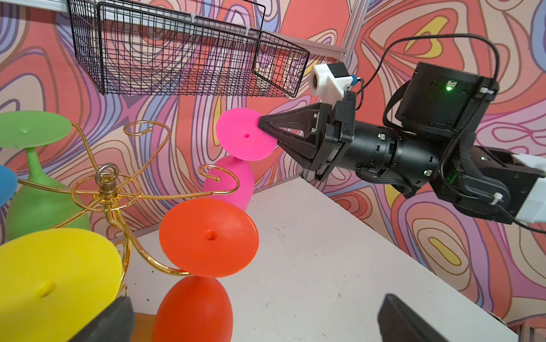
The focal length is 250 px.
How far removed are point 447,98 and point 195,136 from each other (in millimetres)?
519

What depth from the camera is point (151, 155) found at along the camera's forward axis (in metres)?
0.557

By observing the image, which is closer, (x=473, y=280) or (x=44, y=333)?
(x=44, y=333)

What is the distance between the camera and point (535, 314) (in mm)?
673

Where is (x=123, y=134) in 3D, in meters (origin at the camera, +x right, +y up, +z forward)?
(-0.314, 0.071, 0.491)

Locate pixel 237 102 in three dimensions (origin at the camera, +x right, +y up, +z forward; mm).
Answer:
(-100, 174, 674)

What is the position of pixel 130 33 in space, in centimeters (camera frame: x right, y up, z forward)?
(-25.7, 23.0, 42.5)

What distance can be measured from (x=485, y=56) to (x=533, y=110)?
0.152 meters

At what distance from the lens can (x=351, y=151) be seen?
0.956 feet

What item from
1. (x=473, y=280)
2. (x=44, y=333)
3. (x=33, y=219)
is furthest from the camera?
(x=473, y=280)

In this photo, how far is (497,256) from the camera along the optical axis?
0.697 meters

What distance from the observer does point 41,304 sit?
11.9 centimetres

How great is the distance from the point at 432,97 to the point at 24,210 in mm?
435

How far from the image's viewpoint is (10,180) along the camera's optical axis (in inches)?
6.71

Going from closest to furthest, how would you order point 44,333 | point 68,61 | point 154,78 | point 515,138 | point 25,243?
point 44,333 → point 25,243 → point 68,61 → point 154,78 → point 515,138

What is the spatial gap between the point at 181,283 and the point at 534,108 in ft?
2.617

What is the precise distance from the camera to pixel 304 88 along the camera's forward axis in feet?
2.748

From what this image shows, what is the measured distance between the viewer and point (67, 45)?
36.9 cm

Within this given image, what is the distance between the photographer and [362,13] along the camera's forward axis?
808 mm

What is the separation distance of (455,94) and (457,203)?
4.07 inches

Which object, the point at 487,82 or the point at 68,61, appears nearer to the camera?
the point at 487,82

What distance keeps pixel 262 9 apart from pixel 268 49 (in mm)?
90

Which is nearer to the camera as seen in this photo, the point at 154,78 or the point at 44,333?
the point at 44,333
